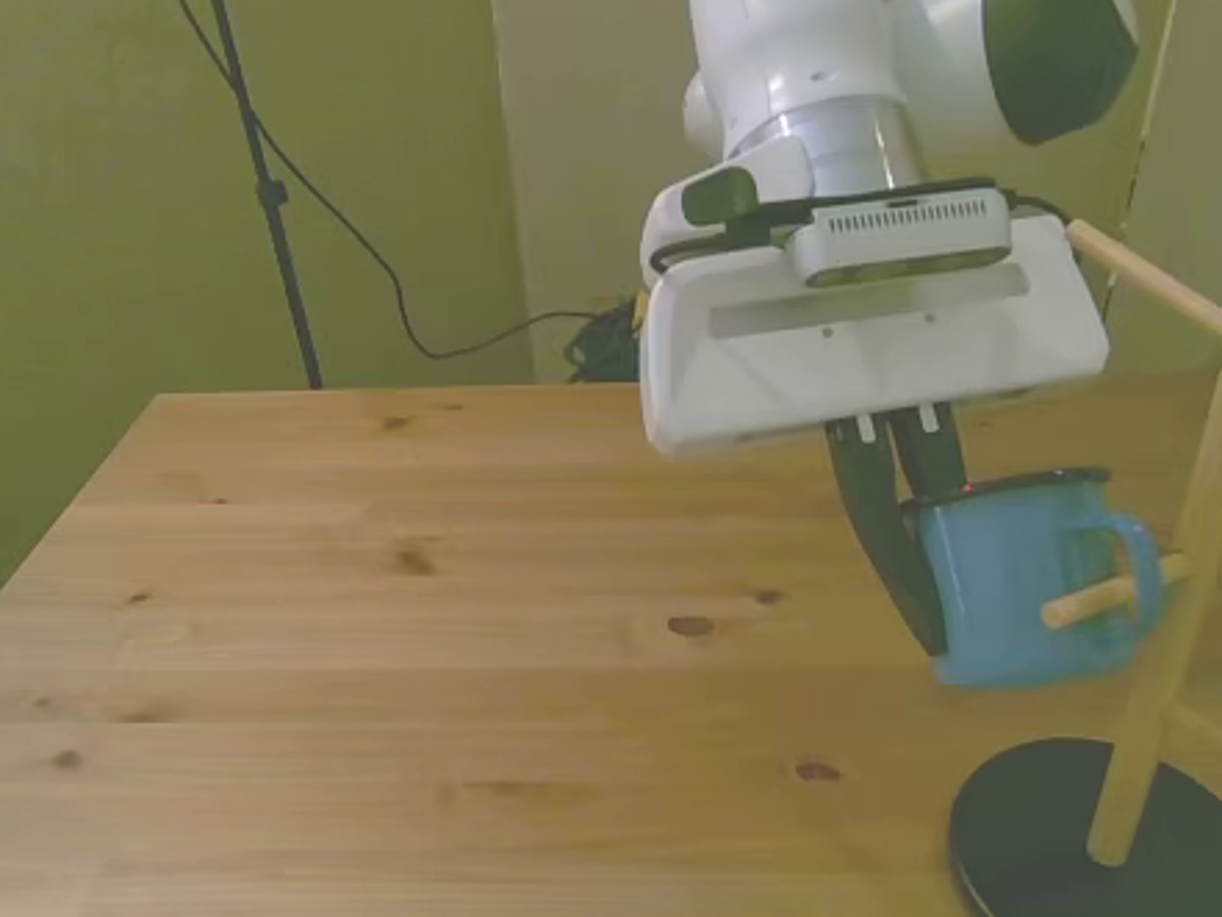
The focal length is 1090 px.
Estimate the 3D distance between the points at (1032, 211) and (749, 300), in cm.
13.5
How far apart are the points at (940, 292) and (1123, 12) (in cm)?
15.2
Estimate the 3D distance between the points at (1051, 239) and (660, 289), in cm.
17.5
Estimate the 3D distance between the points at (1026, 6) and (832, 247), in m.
0.14
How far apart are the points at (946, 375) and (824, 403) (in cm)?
5.3
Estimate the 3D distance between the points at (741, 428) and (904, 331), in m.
0.08
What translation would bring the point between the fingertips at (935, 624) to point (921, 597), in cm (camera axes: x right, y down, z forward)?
-0.8, -1.2, -0.9
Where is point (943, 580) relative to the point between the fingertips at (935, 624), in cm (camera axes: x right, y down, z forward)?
0.2, -1.9, -0.7
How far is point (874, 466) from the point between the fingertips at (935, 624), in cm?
6.8
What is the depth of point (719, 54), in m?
0.48
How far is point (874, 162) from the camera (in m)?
0.44
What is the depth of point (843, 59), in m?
0.46
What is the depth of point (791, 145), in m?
0.45
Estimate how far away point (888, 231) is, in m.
0.45
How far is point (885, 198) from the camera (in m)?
0.45
